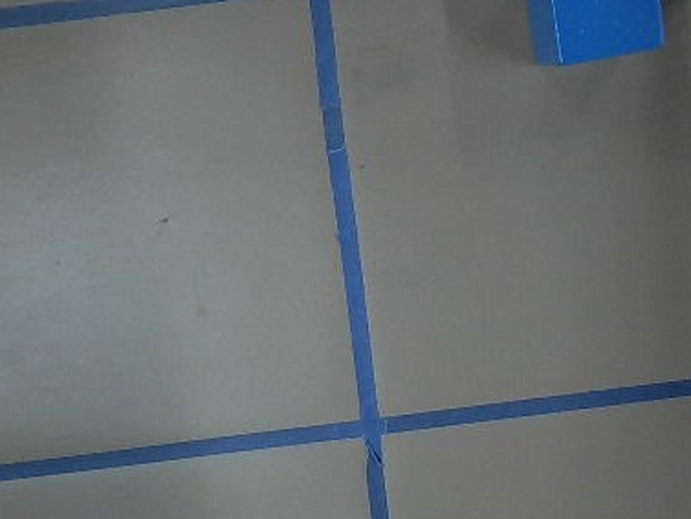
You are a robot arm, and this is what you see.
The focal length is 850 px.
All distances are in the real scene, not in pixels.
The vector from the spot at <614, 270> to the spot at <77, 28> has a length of 305 mm.
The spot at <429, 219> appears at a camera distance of 449 mm.
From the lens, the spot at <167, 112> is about 437 mm away.
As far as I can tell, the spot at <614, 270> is 454 mm from the camera.
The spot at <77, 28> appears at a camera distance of 429 mm.
